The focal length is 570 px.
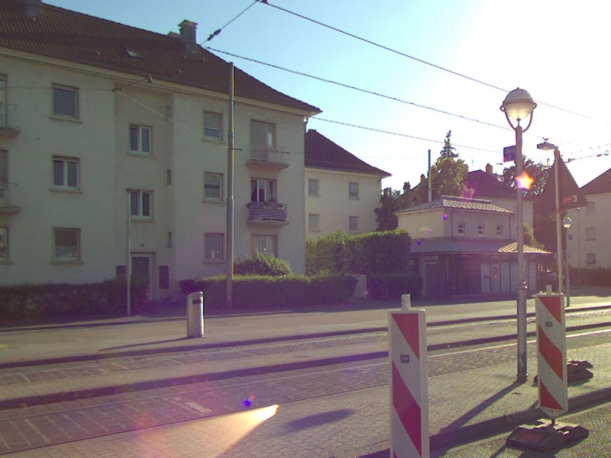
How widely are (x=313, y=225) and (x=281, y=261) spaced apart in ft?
69.1

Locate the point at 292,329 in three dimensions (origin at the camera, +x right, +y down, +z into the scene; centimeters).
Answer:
(-33, 254, 1499)

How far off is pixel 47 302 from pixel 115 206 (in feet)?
22.5

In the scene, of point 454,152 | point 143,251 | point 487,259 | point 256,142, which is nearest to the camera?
point 143,251

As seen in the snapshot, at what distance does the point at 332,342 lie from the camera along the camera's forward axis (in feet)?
41.7

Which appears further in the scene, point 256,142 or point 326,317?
point 256,142

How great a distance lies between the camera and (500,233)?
37833mm

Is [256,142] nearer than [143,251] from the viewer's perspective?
No

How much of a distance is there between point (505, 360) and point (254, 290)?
645 inches

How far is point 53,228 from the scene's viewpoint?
2519 cm

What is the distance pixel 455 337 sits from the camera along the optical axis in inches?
465

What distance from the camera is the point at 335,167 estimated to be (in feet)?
161

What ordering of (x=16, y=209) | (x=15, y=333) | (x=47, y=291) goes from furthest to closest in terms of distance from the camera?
(x=16, y=209) → (x=47, y=291) → (x=15, y=333)

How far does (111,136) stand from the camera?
26550 millimetres

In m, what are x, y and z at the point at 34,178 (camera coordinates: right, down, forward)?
(-10.74, -1.90, 24.83)

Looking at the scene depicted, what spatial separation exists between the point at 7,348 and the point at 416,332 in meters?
9.05

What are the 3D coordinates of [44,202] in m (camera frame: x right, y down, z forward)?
(-10.44, -0.97, 24.95)

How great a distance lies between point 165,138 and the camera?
28.4m

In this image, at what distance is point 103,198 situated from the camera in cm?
2619

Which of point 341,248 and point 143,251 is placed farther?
point 341,248

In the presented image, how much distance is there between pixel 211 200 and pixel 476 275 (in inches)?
641

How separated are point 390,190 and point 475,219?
14.0 metres

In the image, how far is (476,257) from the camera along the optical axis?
111 feet
